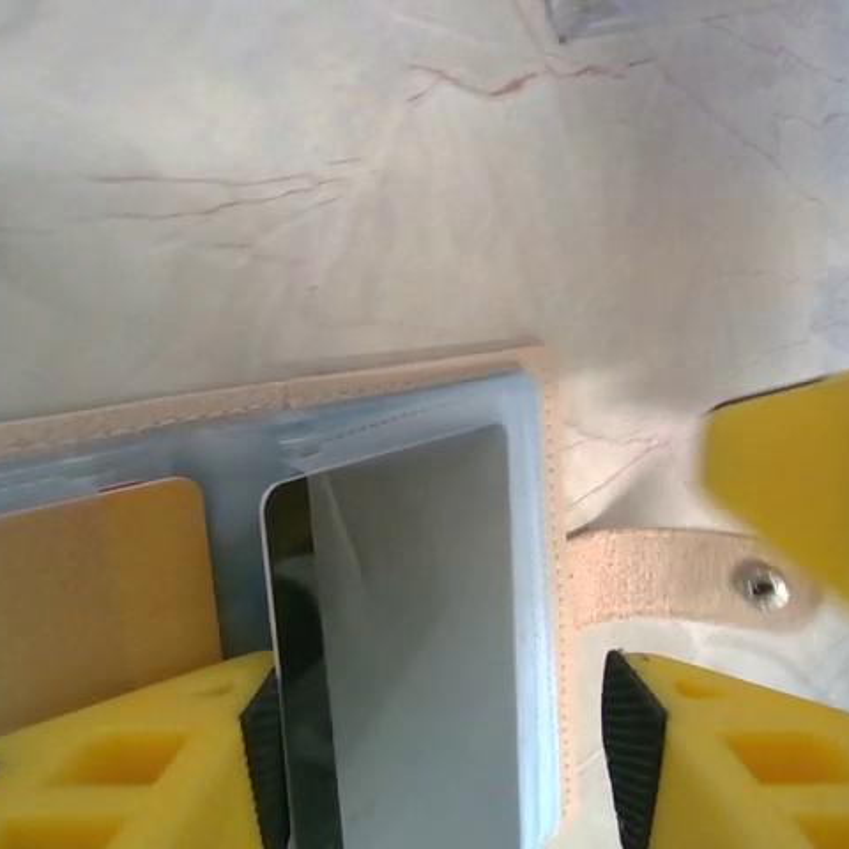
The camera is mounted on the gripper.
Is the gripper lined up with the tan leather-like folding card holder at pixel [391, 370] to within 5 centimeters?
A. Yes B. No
A

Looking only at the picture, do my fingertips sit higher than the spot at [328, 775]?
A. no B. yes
B

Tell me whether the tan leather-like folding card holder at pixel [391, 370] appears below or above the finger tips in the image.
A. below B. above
B

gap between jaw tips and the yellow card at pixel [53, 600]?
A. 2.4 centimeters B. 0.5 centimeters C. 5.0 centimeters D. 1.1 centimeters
C

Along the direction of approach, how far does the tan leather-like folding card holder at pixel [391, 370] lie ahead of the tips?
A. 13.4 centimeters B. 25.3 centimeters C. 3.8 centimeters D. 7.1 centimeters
C

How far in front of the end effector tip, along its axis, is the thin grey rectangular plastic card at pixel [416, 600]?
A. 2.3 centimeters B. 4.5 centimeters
A

